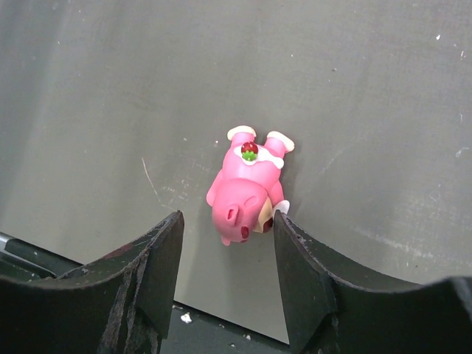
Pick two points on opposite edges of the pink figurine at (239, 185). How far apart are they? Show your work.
True size ≈ 3.8 cm
Opposite edges: (212, 184), (282, 189)
Size in the image = √((282 - 212)² + (189 - 184)²) = 70 px
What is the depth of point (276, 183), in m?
0.154
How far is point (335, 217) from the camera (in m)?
0.164
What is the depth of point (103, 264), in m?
0.082
